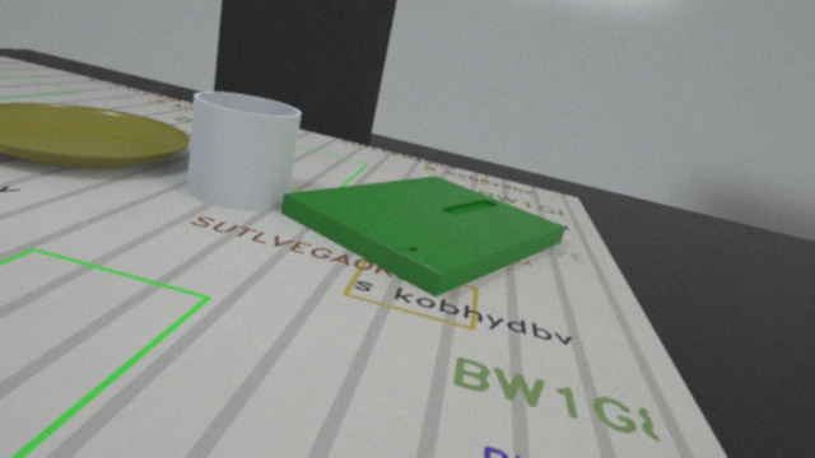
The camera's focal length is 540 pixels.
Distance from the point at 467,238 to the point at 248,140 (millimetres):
180
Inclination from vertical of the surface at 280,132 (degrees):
0
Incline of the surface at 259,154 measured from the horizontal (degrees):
90
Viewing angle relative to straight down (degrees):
71
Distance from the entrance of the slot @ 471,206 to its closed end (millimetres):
5
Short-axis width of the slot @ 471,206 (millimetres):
17
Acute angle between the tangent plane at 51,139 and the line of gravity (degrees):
90
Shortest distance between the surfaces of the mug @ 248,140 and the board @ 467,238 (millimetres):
9
